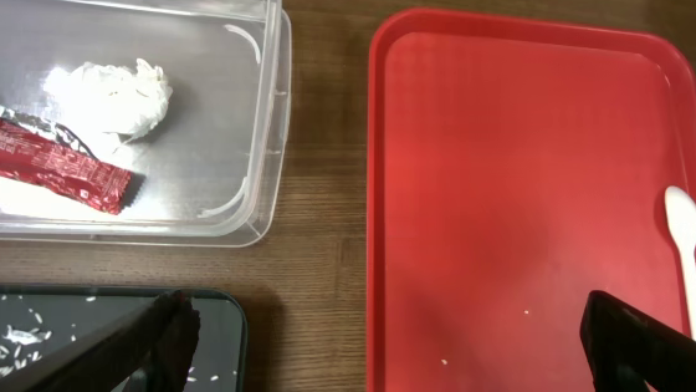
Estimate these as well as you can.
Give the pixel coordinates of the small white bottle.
I can't answer that: there isn't a small white bottle in the photo.
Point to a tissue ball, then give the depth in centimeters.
(109,92), 25.9 centimetres
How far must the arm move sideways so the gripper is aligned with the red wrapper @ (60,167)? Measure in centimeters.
left 21.2 centimetres
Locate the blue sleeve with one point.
I'd need a view that shows the blue sleeve, and this one doesn't.
